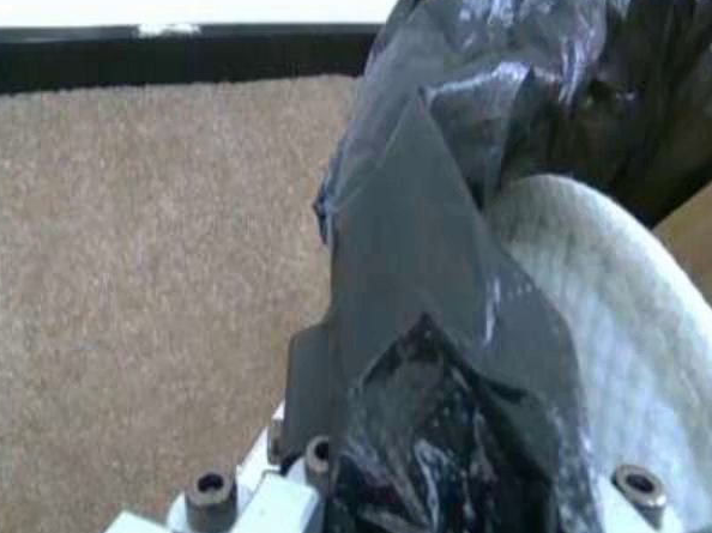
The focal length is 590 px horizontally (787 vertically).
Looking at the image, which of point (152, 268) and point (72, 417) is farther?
point (152, 268)

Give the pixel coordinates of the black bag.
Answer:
[459,512]

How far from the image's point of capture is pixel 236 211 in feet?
1.786

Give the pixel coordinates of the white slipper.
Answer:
(641, 369)

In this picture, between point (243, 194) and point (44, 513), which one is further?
point (243, 194)

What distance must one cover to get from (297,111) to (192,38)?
0.128 meters

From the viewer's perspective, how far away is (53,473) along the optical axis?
392 millimetres

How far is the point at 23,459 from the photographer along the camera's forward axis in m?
0.387

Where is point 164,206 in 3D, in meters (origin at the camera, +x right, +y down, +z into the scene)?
(-0.170, -0.040, 0.512)

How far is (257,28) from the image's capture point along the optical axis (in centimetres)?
57.1

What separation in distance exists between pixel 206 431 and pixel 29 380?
0.434 feet

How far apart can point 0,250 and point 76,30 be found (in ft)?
0.494

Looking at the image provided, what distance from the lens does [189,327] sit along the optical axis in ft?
1.574

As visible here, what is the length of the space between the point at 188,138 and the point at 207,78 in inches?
2.20

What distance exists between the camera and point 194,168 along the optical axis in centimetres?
54.1

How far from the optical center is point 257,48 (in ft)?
1.924

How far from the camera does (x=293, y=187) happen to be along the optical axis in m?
0.586

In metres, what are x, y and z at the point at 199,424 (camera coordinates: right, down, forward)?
(-0.125, 0.094, 0.453)

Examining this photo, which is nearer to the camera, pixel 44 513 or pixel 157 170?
pixel 44 513
